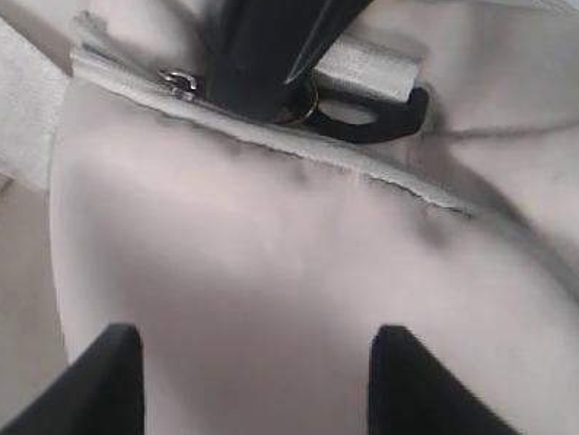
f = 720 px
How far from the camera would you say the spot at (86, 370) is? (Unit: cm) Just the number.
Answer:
10
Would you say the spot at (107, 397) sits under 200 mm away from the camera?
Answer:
Yes.
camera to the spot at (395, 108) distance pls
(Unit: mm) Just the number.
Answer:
213
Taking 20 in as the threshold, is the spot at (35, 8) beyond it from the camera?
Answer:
No.
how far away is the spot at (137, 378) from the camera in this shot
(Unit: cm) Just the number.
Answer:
11
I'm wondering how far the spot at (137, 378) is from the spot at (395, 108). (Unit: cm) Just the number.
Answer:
13
